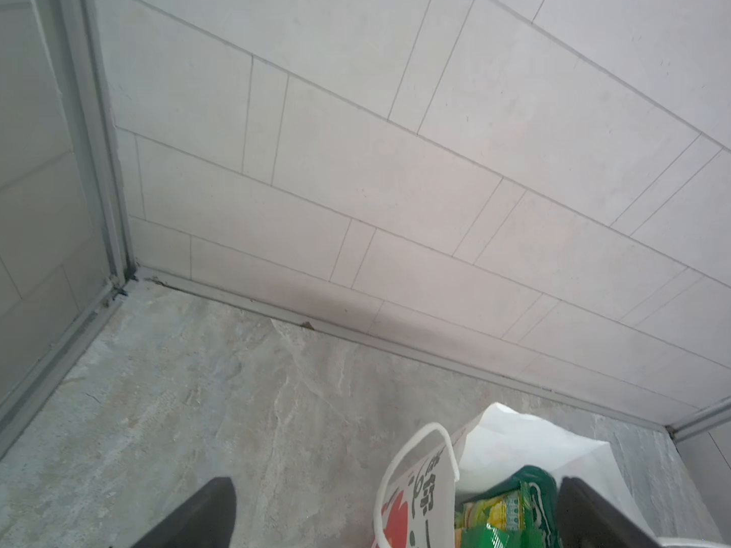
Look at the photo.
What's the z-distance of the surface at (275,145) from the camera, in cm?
43.7 centimetres
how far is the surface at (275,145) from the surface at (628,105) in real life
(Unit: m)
0.405 metres
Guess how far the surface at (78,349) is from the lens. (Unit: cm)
44.7 centimetres
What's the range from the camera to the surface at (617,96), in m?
0.356 metres
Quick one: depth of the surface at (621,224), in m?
0.443 metres
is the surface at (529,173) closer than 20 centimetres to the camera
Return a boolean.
False
